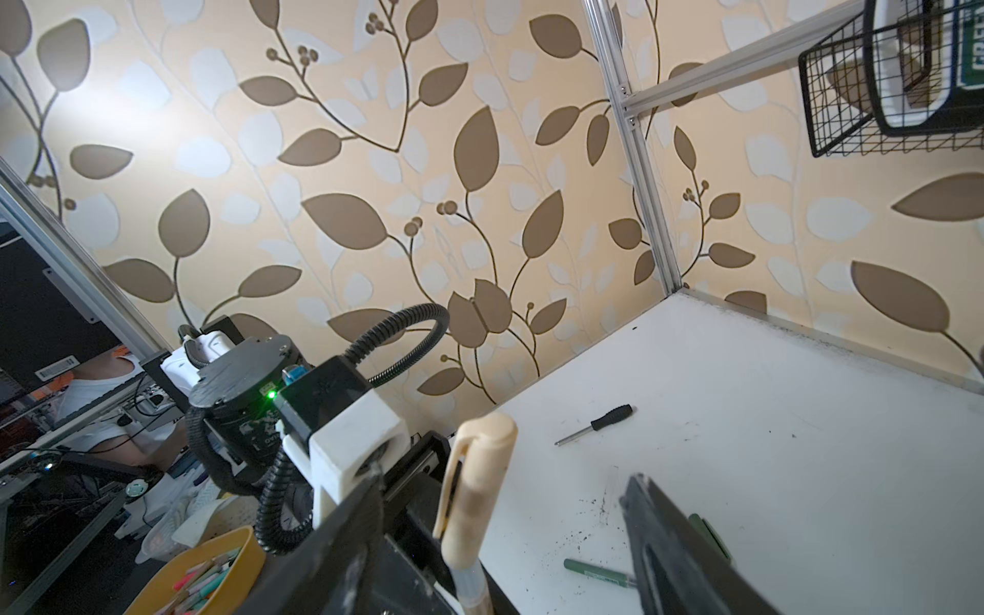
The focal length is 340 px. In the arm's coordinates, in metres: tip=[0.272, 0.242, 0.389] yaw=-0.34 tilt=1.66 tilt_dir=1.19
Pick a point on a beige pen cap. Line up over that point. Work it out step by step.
Beige pen cap: pixel (479, 479)
Going straight down, the gripper lands at: (500, 495)
Error right in the image ≈ -0.006 m
Error up in the image ≈ 0.004 m
Image right, in the arm's axes = (cos(yaw), sin(yaw)) = (cos(-0.34), sin(-0.34)) = (0.943, -0.333)
Image up, in the arm's axes = (-sin(yaw), cos(yaw)) = (0.333, 0.943)
Move = error right · image right + error up · image up = -0.006 · (0.943, -0.333) + 0.004 · (0.333, 0.943) = (-0.004, 0.006) m
Target = tip + move = (0.272, 0.242) + (-0.004, 0.006) = (0.268, 0.248) m
Distance to move = √((-0.004)² + 0.006²) = 0.007 m
Lined up to begin with (within 0.02 m)? 0.007 < 0.02, so yes
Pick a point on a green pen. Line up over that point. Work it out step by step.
Green pen: pixel (596, 570)
Going straight down, the gripper lands at: (500, 495)
Error right in the image ≈ -0.035 m, after correcting for the viewing angle (in raw pixels, the point is right of the landing spot)
Error up in the image ≈ 0.206 m, after correcting for the viewing angle (in raw pixels, the point is below the landing spot)
Image right, in the arm's axes = (cos(yaw), sin(yaw)) = (cos(-0.34), sin(-0.34)) = (0.943, -0.333)
Image up, in the arm's axes = (-sin(yaw), cos(yaw)) = (0.333, 0.943)
Move = error right · image right + error up · image up = -0.035 · (0.943, -0.333) + 0.206 · (0.333, 0.943) = (0.036, 0.206) m
Target = tip + move = (0.272, 0.242) + (0.036, 0.206) = (0.308, 0.448) m
Distance to move = √(0.036² + 0.206²) = 0.209 m
Lined up to begin with (within 0.02 m)? 0.209 ≥ 0.02, so no
